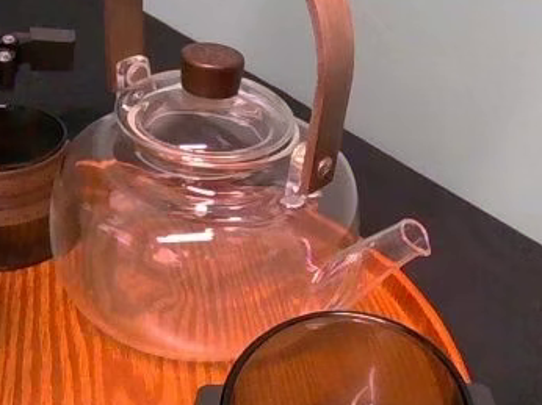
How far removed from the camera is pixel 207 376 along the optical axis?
10.66 inches

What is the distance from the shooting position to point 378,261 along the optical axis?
0.789 feet

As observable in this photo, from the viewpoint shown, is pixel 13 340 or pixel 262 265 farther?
pixel 13 340

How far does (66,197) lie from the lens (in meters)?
0.275

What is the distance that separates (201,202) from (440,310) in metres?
0.153

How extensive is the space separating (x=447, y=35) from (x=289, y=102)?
6.39 inches

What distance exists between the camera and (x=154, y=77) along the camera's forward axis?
11.25 inches

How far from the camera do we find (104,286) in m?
0.264

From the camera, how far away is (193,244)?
248 millimetres

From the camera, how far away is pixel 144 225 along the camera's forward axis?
0.252 m

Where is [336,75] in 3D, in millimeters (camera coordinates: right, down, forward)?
(23, -45, 220)

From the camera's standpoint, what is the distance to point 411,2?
42.8cm

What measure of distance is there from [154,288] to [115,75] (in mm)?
109

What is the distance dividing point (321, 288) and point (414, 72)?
242 millimetres

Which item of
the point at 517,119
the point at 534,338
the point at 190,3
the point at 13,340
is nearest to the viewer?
the point at 13,340

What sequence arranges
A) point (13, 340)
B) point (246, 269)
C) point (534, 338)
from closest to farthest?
point (246, 269), point (13, 340), point (534, 338)

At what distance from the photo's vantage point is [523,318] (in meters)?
0.327

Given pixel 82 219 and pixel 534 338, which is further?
pixel 534 338

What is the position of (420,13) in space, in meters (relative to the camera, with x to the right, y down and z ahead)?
(0.104, -0.132, 0.425)

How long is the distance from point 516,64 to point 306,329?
0.274 metres

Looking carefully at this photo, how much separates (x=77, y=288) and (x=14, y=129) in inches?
4.41

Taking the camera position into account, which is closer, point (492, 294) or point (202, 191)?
point (202, 191)

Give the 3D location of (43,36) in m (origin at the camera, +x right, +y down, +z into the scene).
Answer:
(-0.098, -0.072, 0.276)
